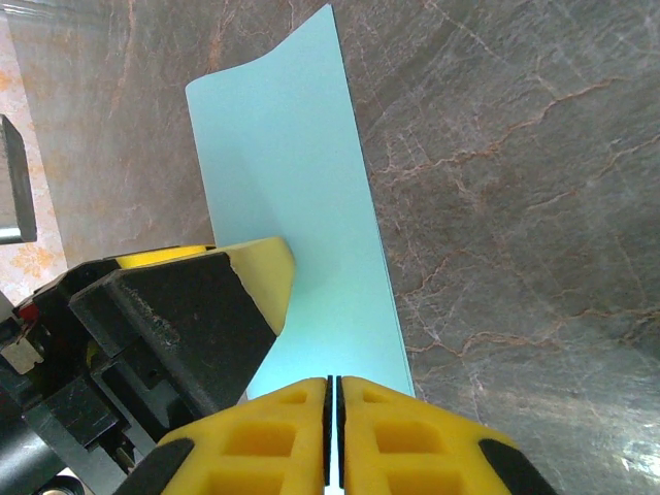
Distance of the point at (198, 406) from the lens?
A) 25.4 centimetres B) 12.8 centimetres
B)

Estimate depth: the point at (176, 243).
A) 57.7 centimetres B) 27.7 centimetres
B)

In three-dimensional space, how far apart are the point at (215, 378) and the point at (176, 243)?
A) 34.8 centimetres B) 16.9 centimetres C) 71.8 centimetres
B)

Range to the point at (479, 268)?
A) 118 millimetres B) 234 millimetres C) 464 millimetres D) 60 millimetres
A)

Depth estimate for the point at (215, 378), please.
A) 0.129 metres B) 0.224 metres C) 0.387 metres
A)

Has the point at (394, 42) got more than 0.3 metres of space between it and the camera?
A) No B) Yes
A)

